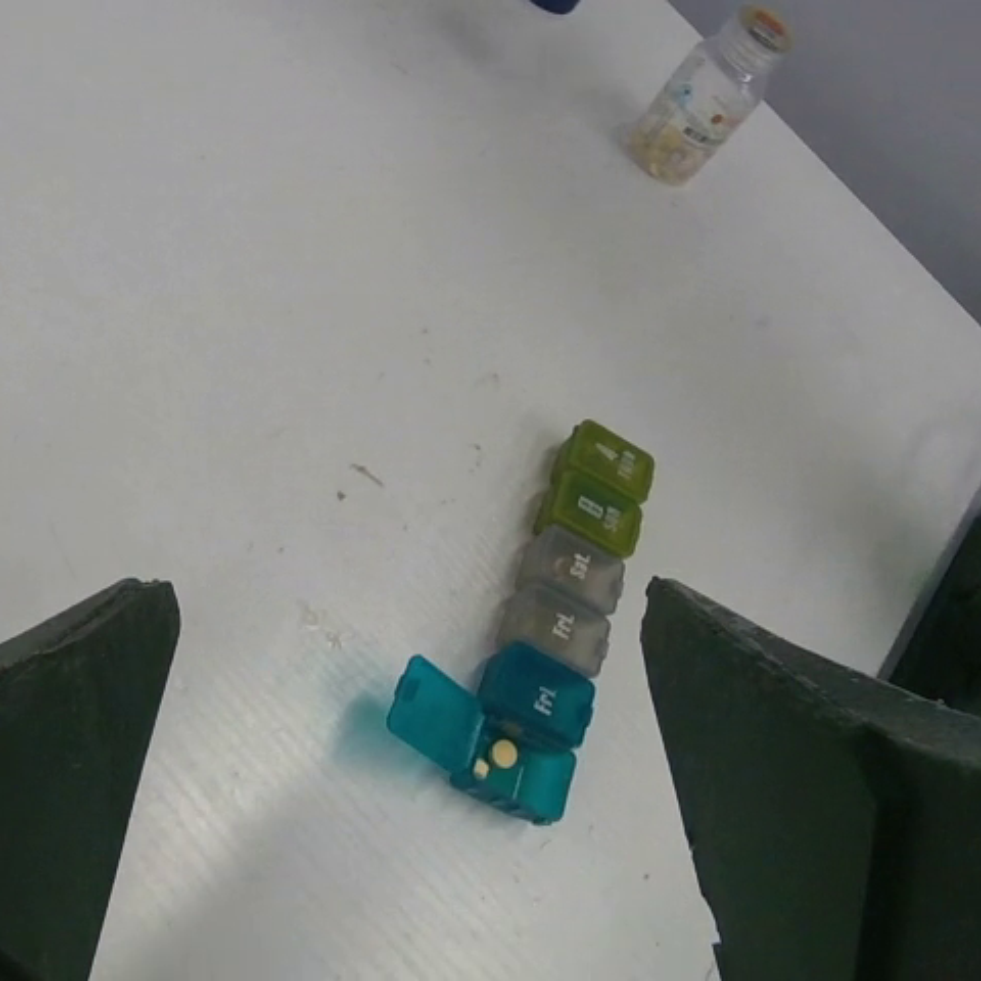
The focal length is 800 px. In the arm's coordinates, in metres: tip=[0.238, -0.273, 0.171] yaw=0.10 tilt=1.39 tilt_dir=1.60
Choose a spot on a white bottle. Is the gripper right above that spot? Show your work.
White bottle: pixel (714, 90)
Spot straight below the gripper: (241, 748)
Error right in the picture ≈ 0.215 m
Error up in the picture ≈ 0.370 m
Picture right, in the arm's axes = (cos(yaw), sin(yaw)) = (cos(0.10), sin(0.10)) = (0.995, 0.100)
Picture up, in the arm's axes = (-sin(yaw), cos(yaw)) = (-0.100, 0.995)
Move = error right × picture right + error up × picture up = 0.215 × (0.995, 0.100) + 0.370 × (-0.100, 0.995) = (0.177, 0.390) m
New position = tip + move = (0.238, -0.273) + (0.177, 0.390) = (0.415, 0.117) m
Length of the move = √(0.177² + 0.390²) = 0.428 m
Lined up (within 0.02 m)? 0.428 ≥ 0.02, so no
